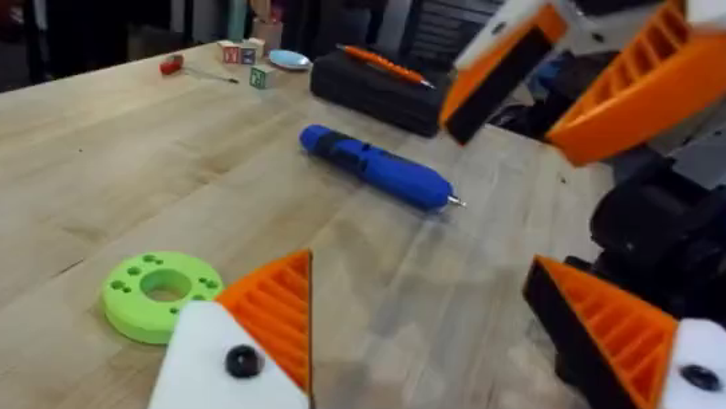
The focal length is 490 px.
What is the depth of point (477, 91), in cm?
26.9
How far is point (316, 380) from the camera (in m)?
0.35
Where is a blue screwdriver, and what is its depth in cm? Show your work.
Position in the image: (378, 165)
Edges: (301, 133), (461, 205)
Apparent span = sqrt((461 - 301)^2 + (205 - 133)^2) = 175 px
True span ≈ 22.3 cm
Distance = focal length * true span / apparent span = 490 * 22.3 / 175 = 62.4 cm
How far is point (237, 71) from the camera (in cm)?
85.5
